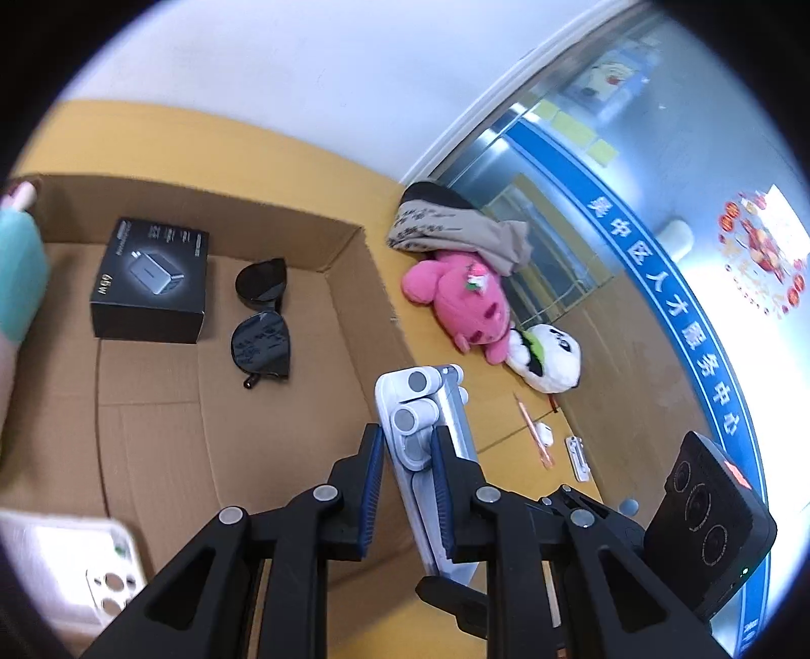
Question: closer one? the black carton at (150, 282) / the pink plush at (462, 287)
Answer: the black carton

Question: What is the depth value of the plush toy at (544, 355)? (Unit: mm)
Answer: about 575 millimetres

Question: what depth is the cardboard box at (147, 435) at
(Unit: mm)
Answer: about 156 millimetres

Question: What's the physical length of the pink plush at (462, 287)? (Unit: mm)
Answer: about 211 millimetres

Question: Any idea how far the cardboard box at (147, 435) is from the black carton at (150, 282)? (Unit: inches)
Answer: about 4.4 inches

